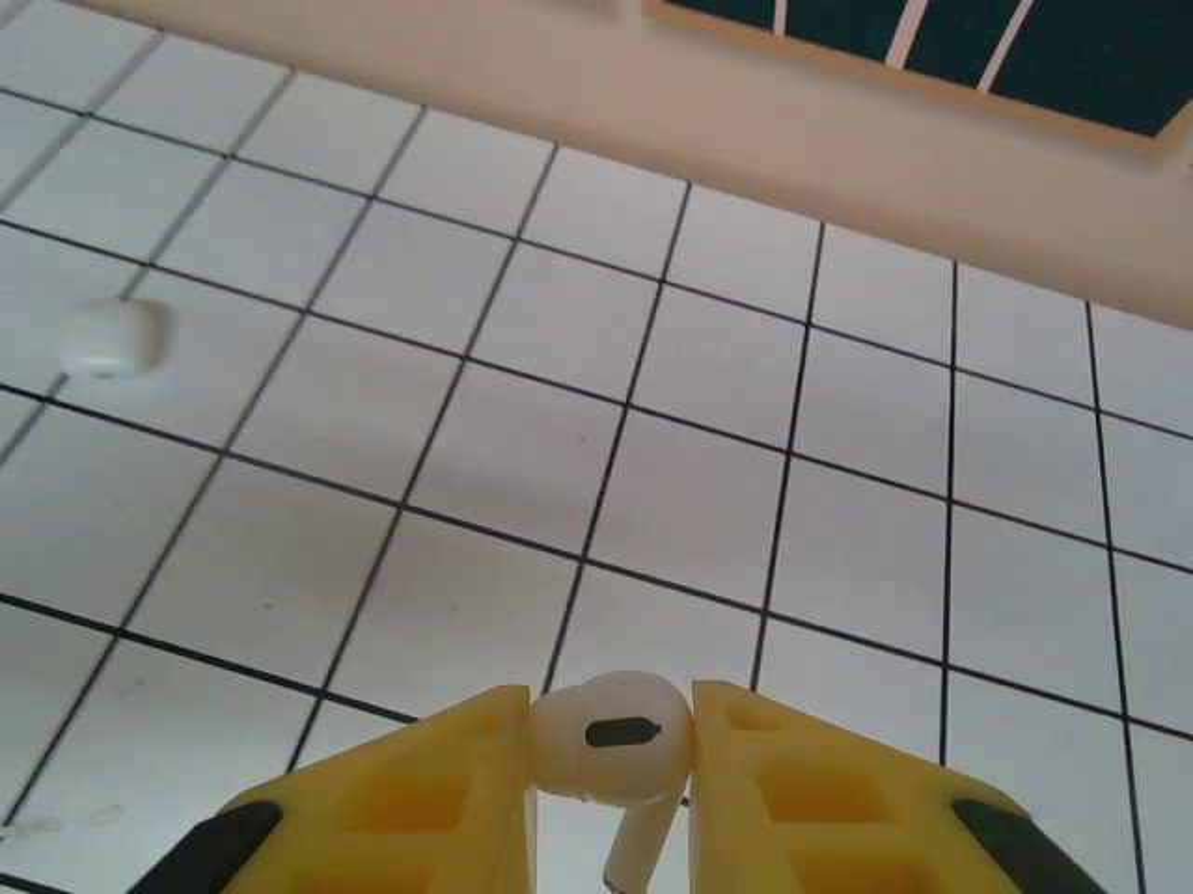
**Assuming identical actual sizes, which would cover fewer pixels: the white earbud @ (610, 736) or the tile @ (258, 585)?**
The tile

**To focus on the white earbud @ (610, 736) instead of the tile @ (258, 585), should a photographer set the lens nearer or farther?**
Nearer

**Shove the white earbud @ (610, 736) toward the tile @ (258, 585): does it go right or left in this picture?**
Left

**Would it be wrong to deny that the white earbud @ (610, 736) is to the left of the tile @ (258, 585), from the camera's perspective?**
No

